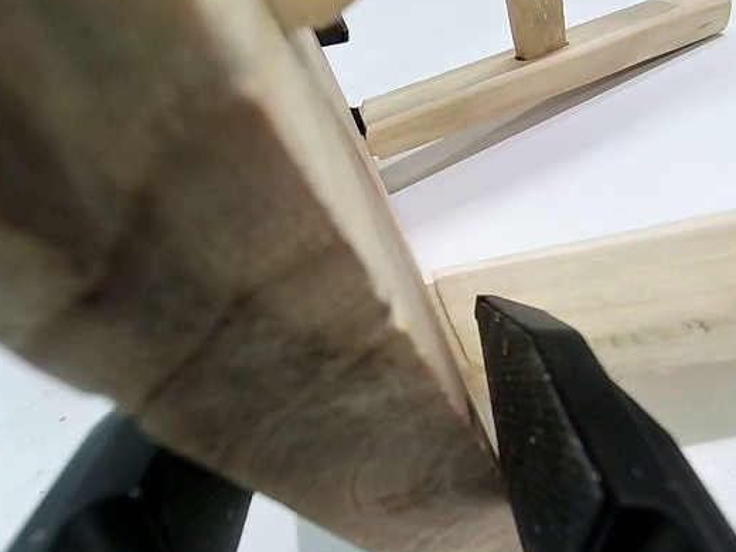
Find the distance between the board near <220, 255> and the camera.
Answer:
1.8 in
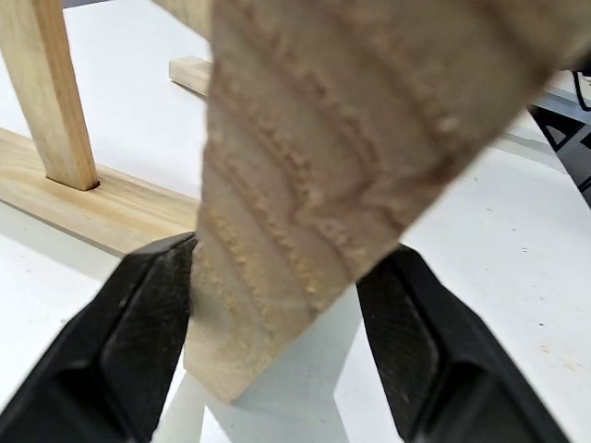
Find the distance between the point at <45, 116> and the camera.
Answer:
4.6 in
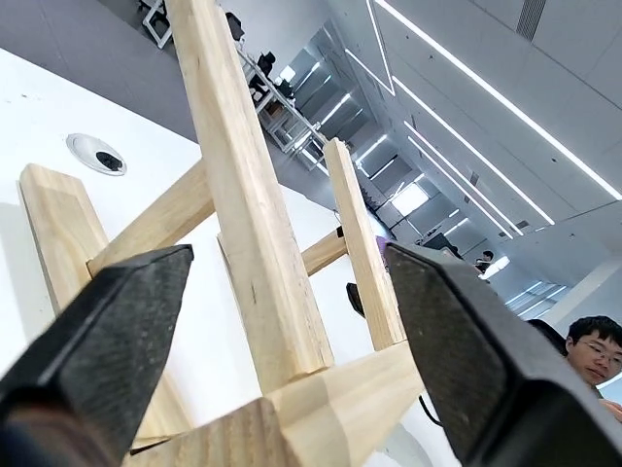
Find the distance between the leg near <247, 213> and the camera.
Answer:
4.5 in
